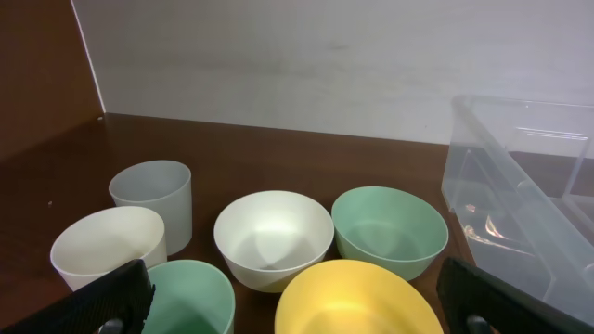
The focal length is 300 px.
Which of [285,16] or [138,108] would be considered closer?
[285,16]

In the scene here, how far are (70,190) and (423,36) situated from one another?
0.605m

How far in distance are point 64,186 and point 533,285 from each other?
55.5 cm

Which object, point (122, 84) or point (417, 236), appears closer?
point (417, 236)

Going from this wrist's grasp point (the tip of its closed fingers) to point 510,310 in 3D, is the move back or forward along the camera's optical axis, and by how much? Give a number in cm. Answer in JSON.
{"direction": "back", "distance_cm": 3.0}

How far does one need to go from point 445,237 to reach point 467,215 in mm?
101

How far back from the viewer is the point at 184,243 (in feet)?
1.084

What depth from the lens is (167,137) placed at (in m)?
0.583

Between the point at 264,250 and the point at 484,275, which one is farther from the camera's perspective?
the point at 264,250

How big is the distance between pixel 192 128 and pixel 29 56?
291 millimetres

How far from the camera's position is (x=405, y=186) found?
0.461 m

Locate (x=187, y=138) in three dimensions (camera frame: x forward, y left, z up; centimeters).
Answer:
(58.6, 21.7, 5.7)

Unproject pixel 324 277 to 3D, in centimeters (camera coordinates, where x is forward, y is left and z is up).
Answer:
(25.7, -2.2, -9.4)

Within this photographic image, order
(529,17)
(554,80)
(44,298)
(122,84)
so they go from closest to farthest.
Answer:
(44,298) → (529,17) → (554,80) → (122,84)

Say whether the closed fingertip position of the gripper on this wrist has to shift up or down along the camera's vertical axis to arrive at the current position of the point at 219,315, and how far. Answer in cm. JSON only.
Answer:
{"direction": "down", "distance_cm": 7.2}

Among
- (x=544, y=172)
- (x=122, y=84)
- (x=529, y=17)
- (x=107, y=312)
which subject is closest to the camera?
(x=107, y=312)

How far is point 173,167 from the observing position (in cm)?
32.6

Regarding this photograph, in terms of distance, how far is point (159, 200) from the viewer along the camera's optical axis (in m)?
0.270

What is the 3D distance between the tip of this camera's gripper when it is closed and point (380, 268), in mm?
183

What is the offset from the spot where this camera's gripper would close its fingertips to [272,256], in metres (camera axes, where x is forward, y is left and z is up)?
(0.230, 0.027, -0.062)

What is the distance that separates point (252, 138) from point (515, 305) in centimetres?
55.2

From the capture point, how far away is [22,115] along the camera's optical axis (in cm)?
51.1

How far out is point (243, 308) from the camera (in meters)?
0.272

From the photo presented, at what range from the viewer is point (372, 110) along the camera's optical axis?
0.593 meters

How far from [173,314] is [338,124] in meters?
0.477

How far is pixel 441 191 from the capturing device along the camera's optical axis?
17.77 inches

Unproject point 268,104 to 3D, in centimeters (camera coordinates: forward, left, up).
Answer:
(62.1, 6.1, 13.0)
